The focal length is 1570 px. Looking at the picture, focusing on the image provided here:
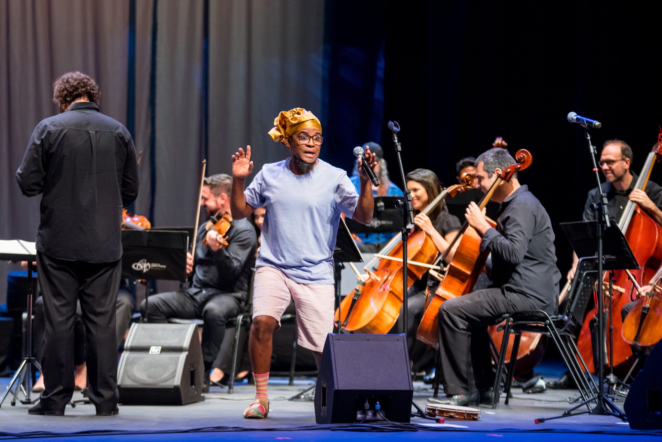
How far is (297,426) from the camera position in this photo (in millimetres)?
6914

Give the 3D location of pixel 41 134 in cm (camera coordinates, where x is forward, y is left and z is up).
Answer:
(775, 143, 43)

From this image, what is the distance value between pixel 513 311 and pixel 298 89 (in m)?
6.27

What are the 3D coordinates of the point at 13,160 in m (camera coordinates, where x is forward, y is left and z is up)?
(14.16, 2.87, 0.55)

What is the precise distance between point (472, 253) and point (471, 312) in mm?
345

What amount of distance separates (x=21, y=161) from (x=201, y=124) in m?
1.70

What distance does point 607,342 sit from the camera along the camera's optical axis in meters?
10.6

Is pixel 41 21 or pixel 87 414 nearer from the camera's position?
pixel 87 414

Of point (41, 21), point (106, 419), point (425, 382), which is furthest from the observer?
point (41, 21)

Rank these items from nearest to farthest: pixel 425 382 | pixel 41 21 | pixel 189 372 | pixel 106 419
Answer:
pixel 106 419
pixel 189 372
pixel 425 382
pixel 41 21

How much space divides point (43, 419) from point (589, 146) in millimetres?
3041

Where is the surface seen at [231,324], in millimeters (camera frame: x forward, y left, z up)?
(11234, 709, -738)

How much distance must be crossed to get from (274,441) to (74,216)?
214cm

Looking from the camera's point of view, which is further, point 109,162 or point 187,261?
point 187,261

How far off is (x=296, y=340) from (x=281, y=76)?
4.02m

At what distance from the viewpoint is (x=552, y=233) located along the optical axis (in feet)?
30.7

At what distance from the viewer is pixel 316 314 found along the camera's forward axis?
25.7ft

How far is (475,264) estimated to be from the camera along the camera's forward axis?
9227mm

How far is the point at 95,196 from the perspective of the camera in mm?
7812

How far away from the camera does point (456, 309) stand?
9.06 meters

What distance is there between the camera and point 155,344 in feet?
30.6

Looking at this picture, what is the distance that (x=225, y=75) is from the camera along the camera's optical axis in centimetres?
1470

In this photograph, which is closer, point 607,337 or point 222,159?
point 607,337
